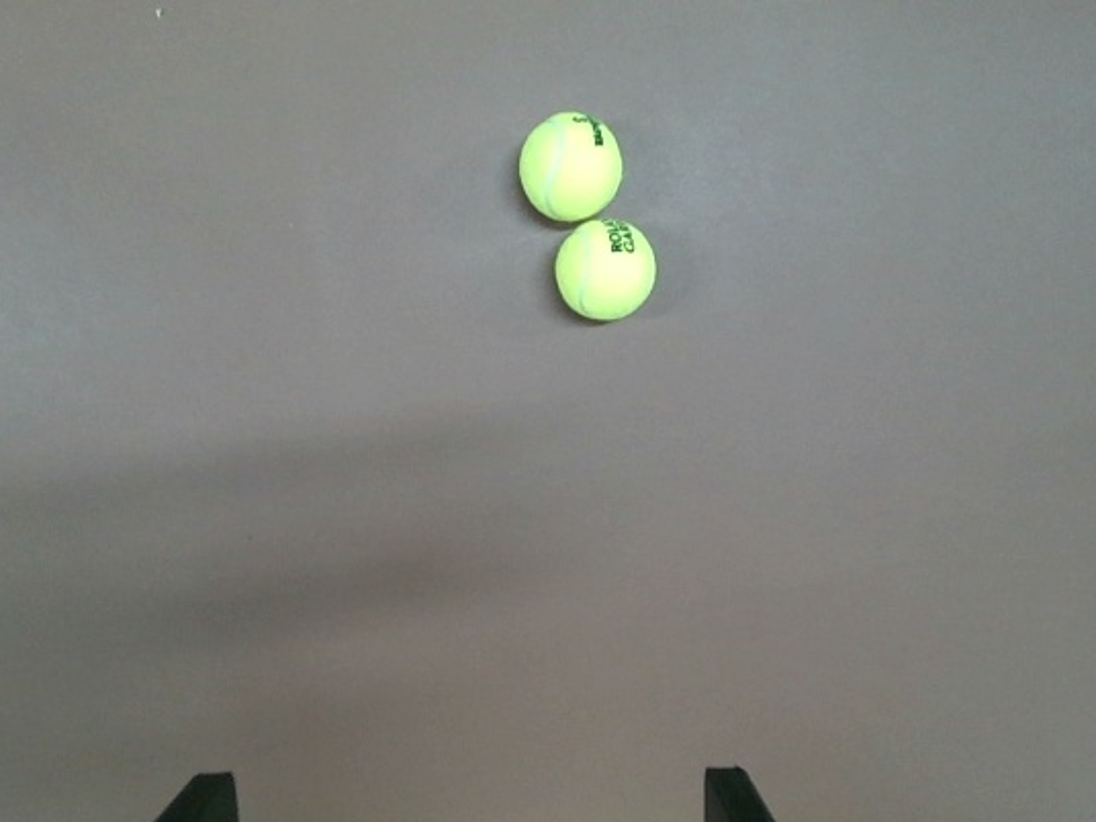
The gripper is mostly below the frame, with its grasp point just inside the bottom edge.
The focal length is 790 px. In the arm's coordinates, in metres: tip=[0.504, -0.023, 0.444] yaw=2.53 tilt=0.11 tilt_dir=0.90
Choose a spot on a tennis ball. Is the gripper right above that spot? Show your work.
Tennis ball: at (571, 168)
Spot straight below the gripper: (507, 438)
Error right in the picture ≈ 0.044 m
Error up in the picture ≈ 0.182 m
Picture right, in the arm's axes = (cos(yaw), sin(yaw)) = (cos(2.53), sin(2.53)) = (-0.819, 0.574)
Picture up, in the arm's axes = (-sin(yaw), cos(yaw)) = (-0.574, -0.819)
Move = error right × picture right + error up × picture up = 0.044 × (-0.819, 0.574) + 0.182 × (-0.574, -0.819) = (-0.141, -0.124) m
Target = tip + move = (0.504, -0.023) + (-0.141, -0.124) = (0.363, -0.147) m
Distance to move = √((-0.141)² + (-0.124)²) = 0.188 m
Lined up (within 0.02 m)? 0.188 ≥ 0.02, so no
